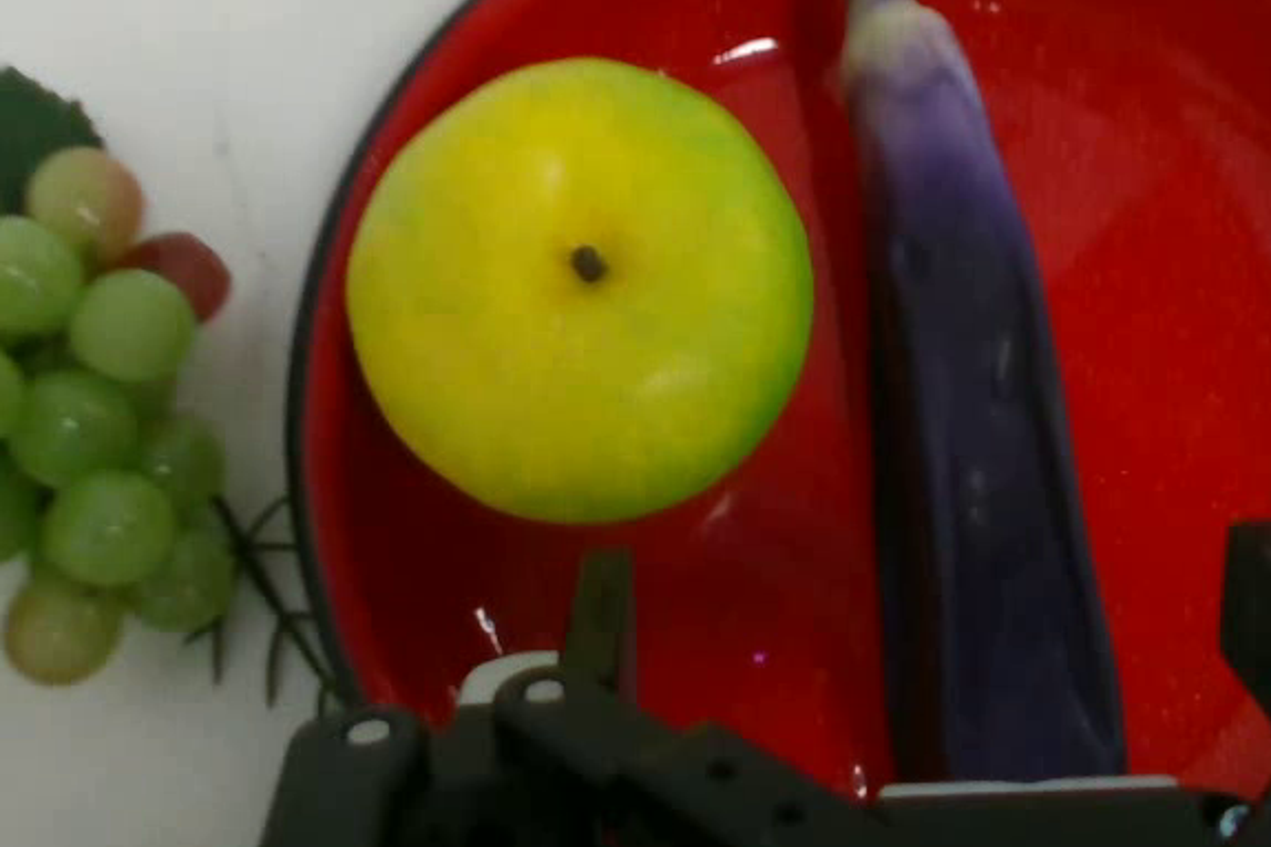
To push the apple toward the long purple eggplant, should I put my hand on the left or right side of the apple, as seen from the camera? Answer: left
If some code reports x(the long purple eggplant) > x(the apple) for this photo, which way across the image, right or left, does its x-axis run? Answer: right
